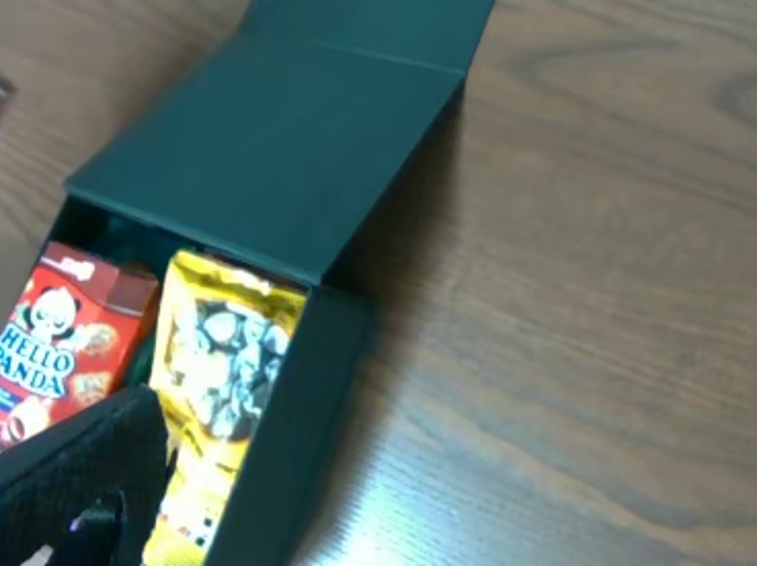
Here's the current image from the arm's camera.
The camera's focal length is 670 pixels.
The direction from the lid at (253, 167) to the yellow packet at (226, 327) in the image: down or up?
=> Down.
To come in line with the gripper, should the yellow packet at (226, 327) be moved right or left in this photo?
=> Right.
Tell me: right or left, which direction moves the gripper away from the lid at (253, 167)?
=> Right.
Picture the gripper moving 50 centimeters forward the way it points: would its fingertips end up past the yellow packet at (226, 327)?
=> Yep.
